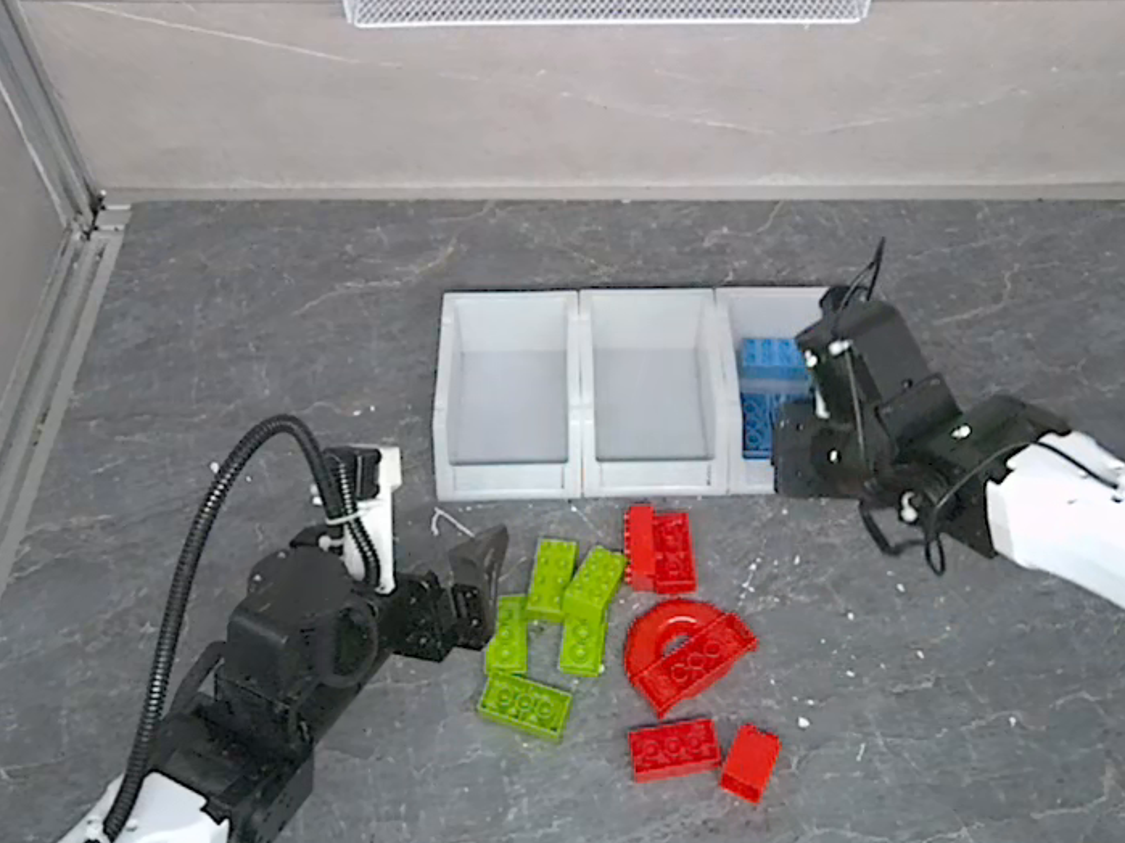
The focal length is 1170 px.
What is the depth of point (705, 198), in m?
1.232
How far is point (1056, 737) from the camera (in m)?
0.879
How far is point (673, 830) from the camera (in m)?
0.835
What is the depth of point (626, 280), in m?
1.164
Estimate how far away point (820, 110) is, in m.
1.197
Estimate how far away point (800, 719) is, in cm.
88.3
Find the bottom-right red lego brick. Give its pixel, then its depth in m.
(750, 764), 0.863 m
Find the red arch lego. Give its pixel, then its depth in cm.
(678, 650), 89.4 cm
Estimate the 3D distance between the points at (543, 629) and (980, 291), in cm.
55.2
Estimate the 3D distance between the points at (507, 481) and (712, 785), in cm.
28.3
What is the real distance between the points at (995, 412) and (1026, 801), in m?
0.370
